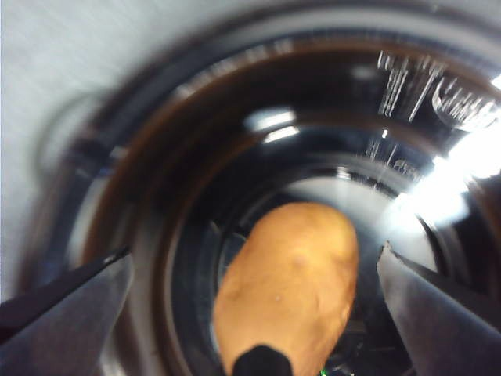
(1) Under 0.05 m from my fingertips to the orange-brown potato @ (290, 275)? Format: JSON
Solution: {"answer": true}
